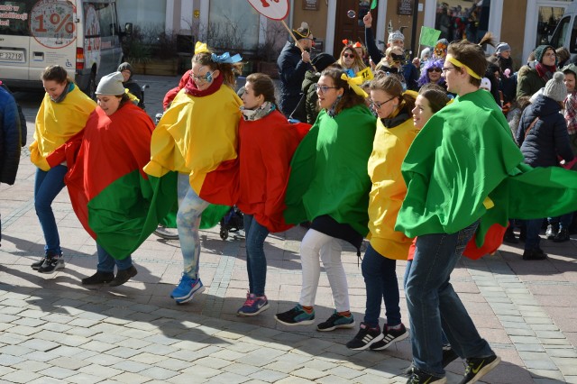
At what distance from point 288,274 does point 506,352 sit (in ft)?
7.60

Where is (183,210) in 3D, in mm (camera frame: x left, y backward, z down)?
(747, -7172, 131)

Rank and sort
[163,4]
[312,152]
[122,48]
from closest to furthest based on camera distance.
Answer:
[312,152], [122,48], [163,4]

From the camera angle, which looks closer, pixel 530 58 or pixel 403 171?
pixel 403 171

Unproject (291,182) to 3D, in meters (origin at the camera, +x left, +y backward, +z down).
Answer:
(-0.02, -6.93, -0.07)

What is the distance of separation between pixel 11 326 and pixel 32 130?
884cm

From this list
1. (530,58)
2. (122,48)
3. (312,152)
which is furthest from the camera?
(122,48)

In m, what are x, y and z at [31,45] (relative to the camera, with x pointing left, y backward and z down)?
(4.47, -17.53, -2.55)

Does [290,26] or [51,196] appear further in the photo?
[290,26]

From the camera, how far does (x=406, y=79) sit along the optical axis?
38.4ft

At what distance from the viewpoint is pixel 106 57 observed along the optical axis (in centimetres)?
1989

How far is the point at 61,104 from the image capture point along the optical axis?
7.92 metres

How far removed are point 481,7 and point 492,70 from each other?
17.5 meters

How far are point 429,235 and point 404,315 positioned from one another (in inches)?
74.3

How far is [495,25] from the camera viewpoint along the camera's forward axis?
2856 cm

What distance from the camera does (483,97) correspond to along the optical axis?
5.49 meters

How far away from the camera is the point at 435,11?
93.1 ft

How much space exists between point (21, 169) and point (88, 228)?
15.9 feet

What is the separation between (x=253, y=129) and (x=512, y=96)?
7.15 meters

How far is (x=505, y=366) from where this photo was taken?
622 cm

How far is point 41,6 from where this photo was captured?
1742 cm

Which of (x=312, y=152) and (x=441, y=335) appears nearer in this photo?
(x=441, y=335)

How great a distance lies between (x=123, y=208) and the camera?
7.49 metres
